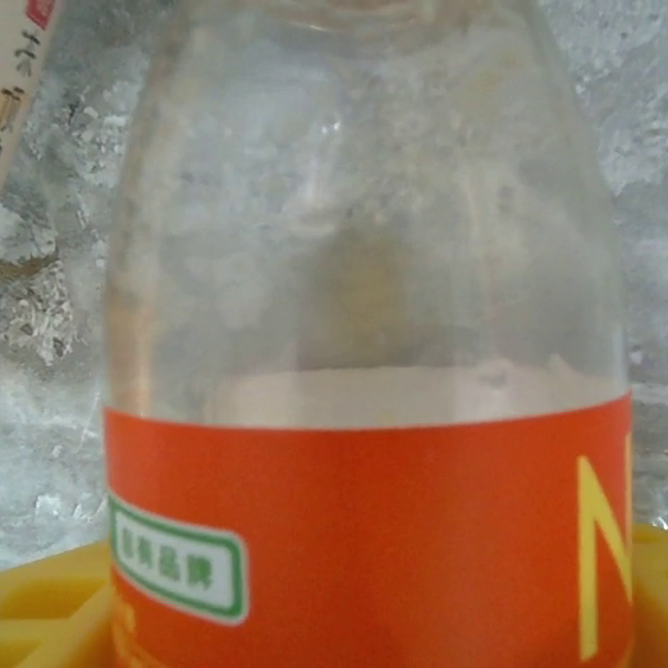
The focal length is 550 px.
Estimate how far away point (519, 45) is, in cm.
8.8
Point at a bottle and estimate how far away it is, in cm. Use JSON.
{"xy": [287, 177], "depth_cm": 8.8}
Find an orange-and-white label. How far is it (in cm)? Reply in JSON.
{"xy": [461, 546], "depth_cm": 4.9}
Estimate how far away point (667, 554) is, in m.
0.073
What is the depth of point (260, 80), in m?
0.091
